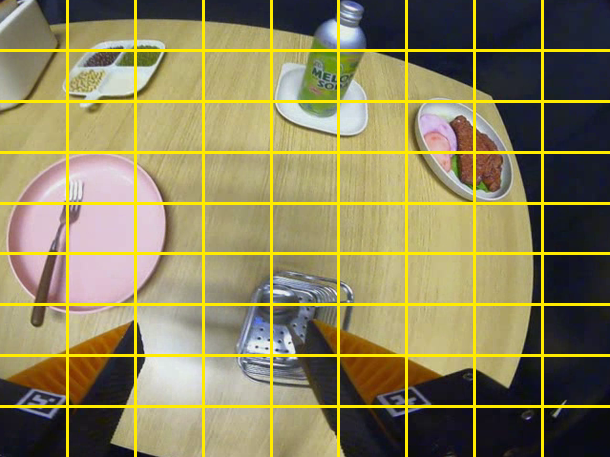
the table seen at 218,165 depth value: 13.6 in
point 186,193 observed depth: 12.8 in
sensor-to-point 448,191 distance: 16.0 in
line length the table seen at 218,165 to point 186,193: 2.1 in
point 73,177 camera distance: 11.1 in
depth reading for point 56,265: 9.9 in
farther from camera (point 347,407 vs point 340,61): Point 340,61
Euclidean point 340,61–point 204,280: 11.9 in
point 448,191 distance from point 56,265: 19.6 in
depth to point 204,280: 11.8 in
